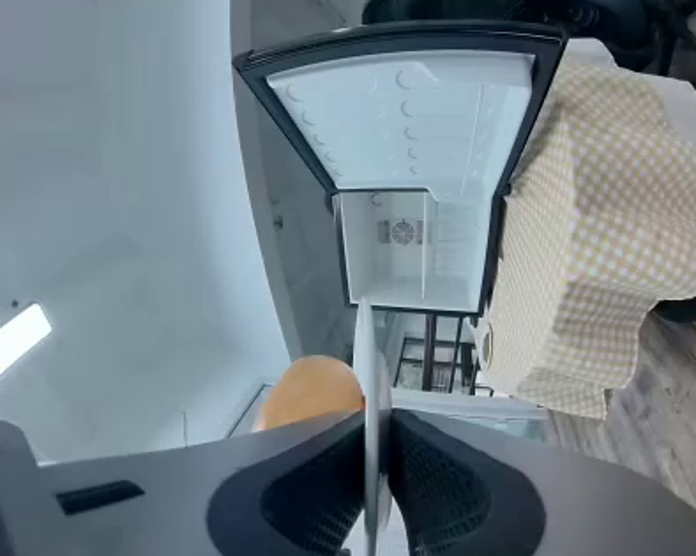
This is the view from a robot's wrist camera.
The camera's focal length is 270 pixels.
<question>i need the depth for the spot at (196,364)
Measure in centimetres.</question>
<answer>About 253.1 centimetres.</answer>
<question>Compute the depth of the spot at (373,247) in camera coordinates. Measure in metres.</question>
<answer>About 1.014 metres.</answer>
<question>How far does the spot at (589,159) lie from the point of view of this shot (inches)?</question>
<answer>About 10.7 inches.</answer>
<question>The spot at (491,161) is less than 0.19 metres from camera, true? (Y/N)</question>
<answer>N.</answer>
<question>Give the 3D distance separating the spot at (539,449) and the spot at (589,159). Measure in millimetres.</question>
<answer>About 418 millimetres.</answer>
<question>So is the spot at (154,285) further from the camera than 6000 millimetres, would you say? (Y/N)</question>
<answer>N.</answer>
